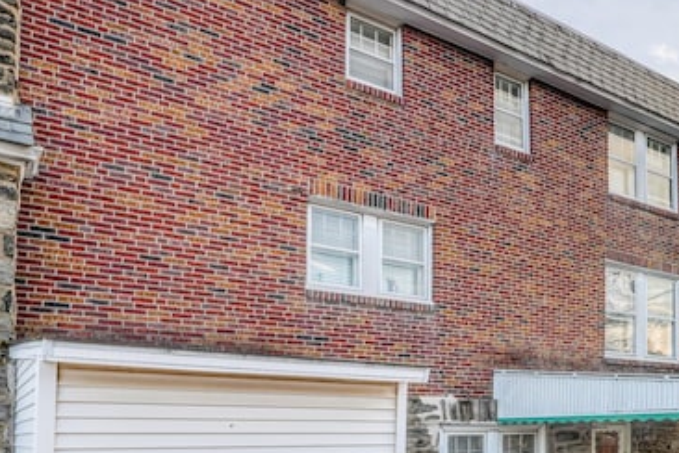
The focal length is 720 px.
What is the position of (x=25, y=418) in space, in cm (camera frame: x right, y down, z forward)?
(-266, 162, 597)

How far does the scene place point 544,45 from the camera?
39.5 feet

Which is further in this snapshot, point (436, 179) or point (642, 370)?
point (642, 370)

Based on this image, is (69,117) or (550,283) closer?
(69,117)

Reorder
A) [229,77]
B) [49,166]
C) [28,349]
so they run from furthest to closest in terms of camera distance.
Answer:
[229,77], [49,166], [28,349]

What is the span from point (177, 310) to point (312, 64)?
3.68m

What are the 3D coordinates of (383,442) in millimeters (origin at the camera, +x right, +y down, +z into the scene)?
(442, 2195, 7253)

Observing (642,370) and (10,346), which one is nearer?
(10,346)

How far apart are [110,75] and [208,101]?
1.16 metres

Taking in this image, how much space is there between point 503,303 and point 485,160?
218 cm

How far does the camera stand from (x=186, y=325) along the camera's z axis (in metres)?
7.81

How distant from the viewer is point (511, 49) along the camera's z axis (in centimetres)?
1127

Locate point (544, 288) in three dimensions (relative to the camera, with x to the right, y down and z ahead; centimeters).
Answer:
(326, 100, 1157)

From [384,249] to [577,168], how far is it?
14.6 ft

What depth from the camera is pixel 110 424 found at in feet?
18.7

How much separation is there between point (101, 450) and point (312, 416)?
6.64 ft

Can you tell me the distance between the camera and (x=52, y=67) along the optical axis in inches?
289

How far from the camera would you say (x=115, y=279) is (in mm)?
7402

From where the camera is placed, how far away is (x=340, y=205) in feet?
30.9

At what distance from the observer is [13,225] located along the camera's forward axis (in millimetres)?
6647

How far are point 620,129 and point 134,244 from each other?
9.71 metres

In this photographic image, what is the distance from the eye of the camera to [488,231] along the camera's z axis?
10961mm

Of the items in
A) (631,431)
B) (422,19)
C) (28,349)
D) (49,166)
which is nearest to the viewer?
(28,349)
